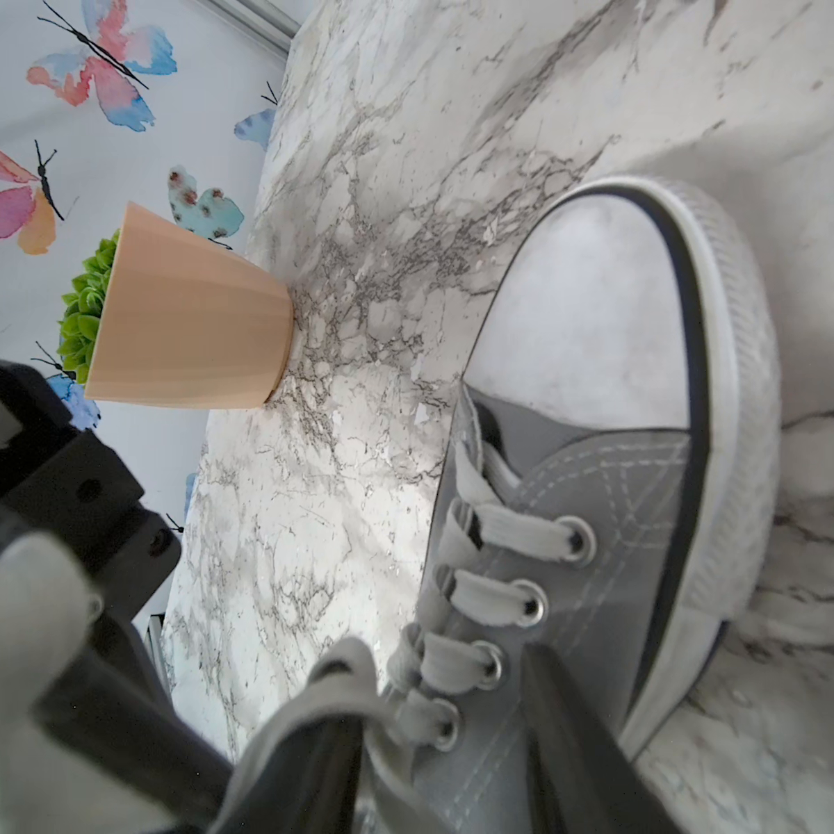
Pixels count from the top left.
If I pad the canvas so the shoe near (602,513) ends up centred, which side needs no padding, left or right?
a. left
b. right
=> a. left
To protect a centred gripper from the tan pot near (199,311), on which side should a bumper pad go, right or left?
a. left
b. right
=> a. left
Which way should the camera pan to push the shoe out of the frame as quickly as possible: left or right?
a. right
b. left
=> b. left
